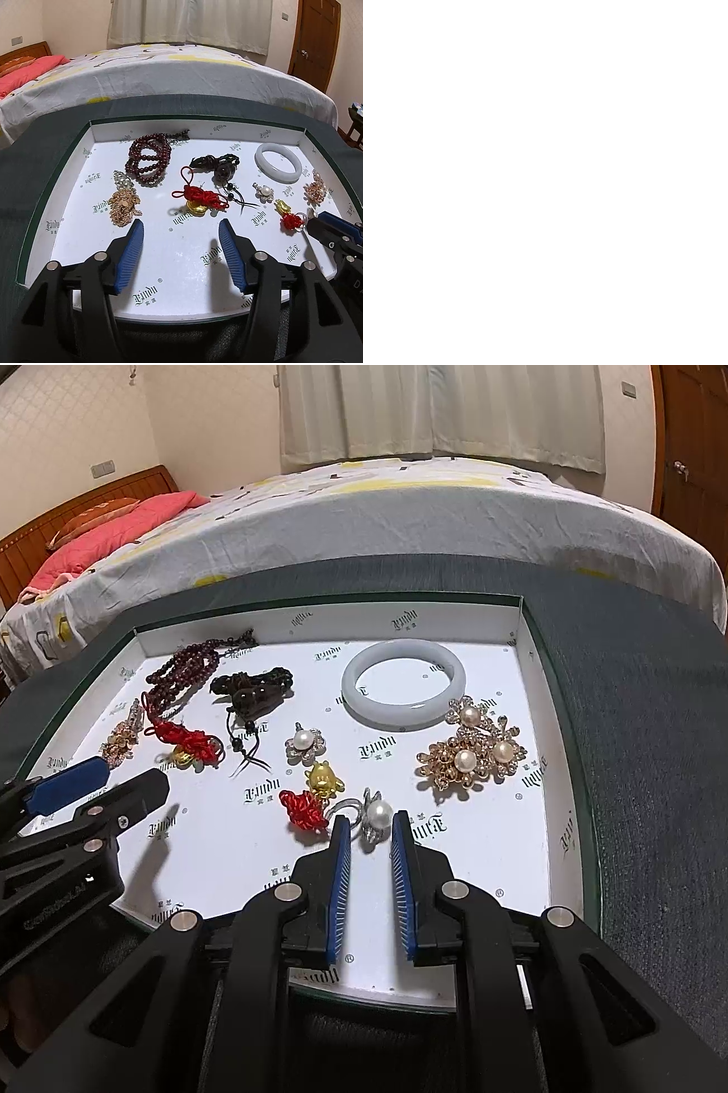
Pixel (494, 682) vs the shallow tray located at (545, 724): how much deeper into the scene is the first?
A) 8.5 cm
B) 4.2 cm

B

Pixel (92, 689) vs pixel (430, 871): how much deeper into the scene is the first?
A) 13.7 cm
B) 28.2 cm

A

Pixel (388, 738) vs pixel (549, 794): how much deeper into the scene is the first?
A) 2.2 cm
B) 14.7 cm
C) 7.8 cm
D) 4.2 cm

D

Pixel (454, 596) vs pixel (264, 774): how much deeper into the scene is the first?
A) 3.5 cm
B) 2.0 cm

A

